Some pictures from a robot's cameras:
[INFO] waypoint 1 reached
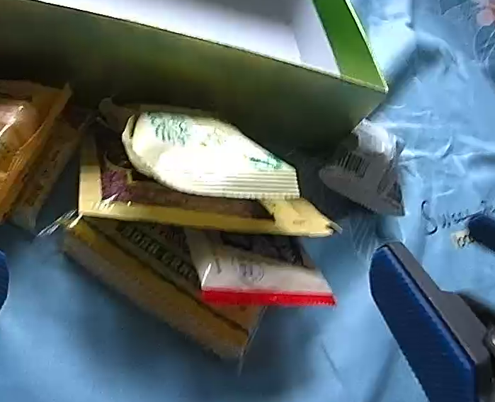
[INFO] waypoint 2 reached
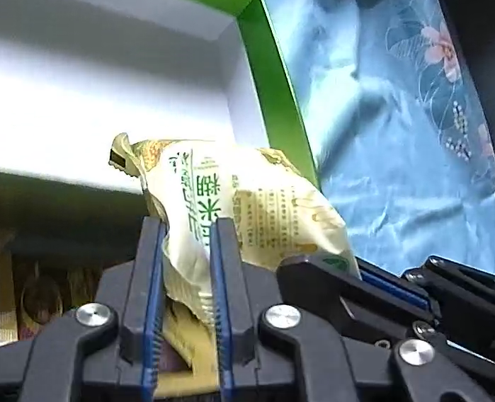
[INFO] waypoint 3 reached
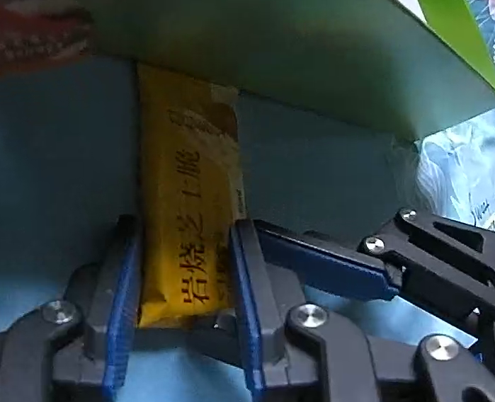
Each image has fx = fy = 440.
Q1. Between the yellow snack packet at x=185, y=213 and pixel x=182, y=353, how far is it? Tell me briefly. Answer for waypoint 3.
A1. My estimate is 0.042 m.

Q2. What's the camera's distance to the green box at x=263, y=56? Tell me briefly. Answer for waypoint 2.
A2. Somewhere near 0.319 m.

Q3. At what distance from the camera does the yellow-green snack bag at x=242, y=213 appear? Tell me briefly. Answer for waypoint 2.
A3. It's about 0.134 m away.

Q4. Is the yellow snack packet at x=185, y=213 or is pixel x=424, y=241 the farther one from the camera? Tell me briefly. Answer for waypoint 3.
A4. Looks like pixel x=424, y=241.

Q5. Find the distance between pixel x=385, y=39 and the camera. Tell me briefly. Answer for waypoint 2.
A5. Around 0.653 m.

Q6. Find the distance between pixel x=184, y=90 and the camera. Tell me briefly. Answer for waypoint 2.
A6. 0.330 m.

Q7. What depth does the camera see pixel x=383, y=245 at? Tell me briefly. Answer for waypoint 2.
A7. 0.407 m or so.

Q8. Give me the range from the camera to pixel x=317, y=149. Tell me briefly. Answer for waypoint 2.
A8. I'd estimate 0.385 m.

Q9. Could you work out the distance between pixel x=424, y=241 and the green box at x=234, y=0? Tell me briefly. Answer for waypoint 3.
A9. Just about 0.115 m.

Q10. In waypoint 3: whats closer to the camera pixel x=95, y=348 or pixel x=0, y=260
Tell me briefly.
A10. Pixel x=95, y=348 is closer to the camera.

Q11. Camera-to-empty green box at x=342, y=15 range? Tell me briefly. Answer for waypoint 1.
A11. Its depth is about 0.305 m.

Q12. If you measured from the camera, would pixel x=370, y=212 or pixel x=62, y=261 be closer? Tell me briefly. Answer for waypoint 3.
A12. The closer one is pixel x=62, y=261.

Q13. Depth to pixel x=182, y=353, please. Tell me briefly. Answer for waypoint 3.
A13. 0.122 m, roughly.

